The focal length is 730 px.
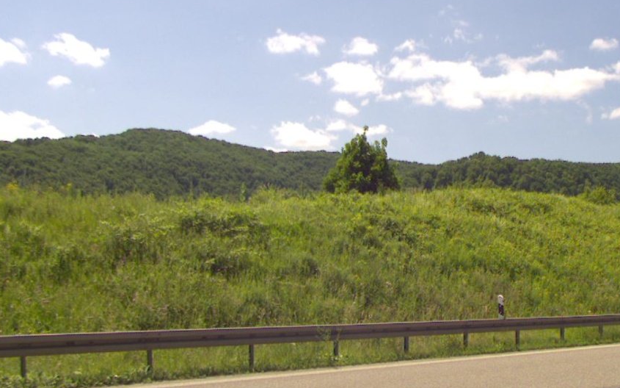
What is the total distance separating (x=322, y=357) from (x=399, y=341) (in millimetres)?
2484

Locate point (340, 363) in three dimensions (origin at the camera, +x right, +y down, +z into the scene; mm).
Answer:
(584, 3136, 13794)

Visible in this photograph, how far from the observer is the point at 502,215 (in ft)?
101

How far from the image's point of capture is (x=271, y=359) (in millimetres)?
13764

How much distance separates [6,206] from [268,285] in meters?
6.35

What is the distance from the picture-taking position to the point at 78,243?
55.4ft

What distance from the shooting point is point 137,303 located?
15.2 m

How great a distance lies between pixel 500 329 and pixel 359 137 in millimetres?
26503

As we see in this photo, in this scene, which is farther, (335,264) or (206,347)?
(335,264)

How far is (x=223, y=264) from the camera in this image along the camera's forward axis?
18.5 m

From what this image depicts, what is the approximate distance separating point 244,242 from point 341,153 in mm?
25507

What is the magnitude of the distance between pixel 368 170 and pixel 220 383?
3268cm

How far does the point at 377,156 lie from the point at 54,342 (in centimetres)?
3303

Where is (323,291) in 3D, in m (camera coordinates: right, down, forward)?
(0.38, 2.49, 19.29)

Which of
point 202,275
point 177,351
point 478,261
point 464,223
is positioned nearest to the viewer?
point 177,351

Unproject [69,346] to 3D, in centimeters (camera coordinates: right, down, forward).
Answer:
(-369, 226, 1131)

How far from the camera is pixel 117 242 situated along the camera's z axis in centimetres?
1741

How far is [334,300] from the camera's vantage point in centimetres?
1843

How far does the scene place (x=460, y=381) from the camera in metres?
11.2

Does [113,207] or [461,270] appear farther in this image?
[461,270]

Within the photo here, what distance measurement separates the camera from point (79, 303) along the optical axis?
14.7 metres

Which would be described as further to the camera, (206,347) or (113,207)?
(113,207)

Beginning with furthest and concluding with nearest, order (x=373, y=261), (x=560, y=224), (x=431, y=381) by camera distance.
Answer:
1. (x=560, y=224)
2. (x=373, y=261)
3. (x=431, y=381)
